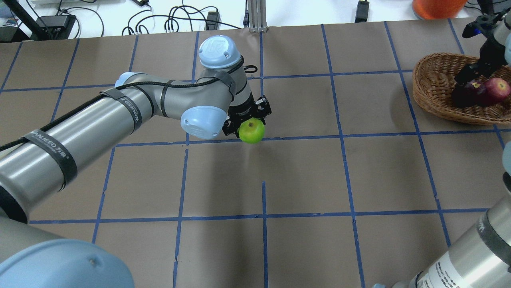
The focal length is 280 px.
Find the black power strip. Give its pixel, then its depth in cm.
(212, 15), 119.6 cm
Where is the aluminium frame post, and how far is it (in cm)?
(257, 12), 98.6 cm
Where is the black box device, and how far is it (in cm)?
(48, 27), 122.7 cm
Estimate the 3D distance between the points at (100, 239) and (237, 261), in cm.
39.1
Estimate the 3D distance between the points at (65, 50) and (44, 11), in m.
0.412
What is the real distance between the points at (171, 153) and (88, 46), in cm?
60.4
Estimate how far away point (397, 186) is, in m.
0.801
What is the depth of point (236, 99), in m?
0.621
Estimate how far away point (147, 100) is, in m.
0.503
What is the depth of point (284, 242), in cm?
75.2
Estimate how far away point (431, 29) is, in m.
1.034
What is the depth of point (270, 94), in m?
0.953
